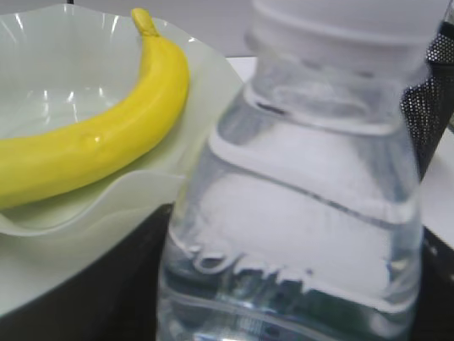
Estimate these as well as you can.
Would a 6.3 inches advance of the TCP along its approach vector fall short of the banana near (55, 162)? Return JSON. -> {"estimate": false}
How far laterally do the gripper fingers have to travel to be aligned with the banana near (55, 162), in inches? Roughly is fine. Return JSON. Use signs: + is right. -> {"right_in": -4}
